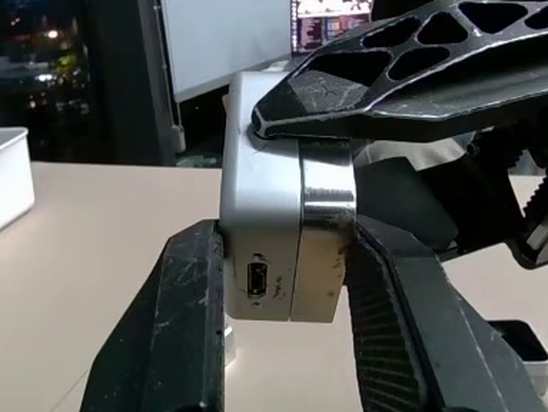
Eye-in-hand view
Prompt: Give me the difference in range between point (x=242, y=170) and point (x=432, y=379), the first being farther.
Response: 1.3 inches

Prompt: Point (x=0, y=160): how much farther than point (x=324, y=152)?
Response: 17.7 inches

Prompt: What distance is point (x=502, y=83) from the camera at?
Response: 3.9 inches

